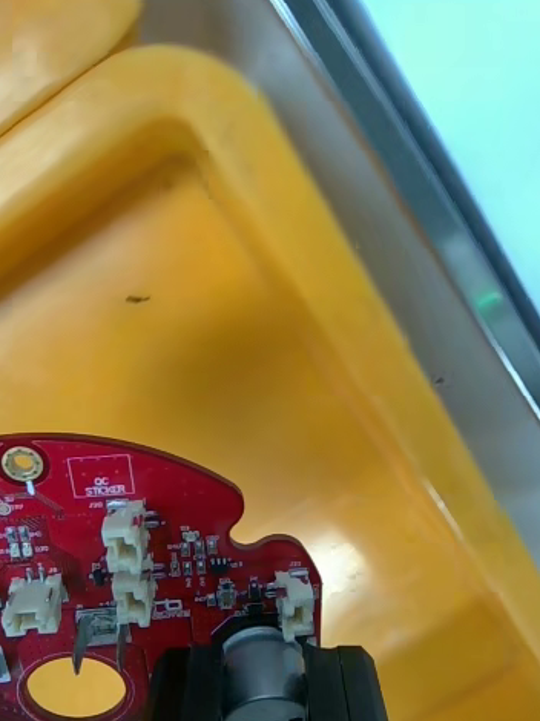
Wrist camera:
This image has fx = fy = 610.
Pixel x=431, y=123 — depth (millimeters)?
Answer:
201 millimeters
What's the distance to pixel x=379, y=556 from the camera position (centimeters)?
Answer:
24.9 centimeters
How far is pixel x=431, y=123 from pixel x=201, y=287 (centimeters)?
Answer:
9.4 centimeters
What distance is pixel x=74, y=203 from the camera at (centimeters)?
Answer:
16.9 centimeters
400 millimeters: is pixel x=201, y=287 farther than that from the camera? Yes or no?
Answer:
no
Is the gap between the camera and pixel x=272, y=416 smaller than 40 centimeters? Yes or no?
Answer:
yes
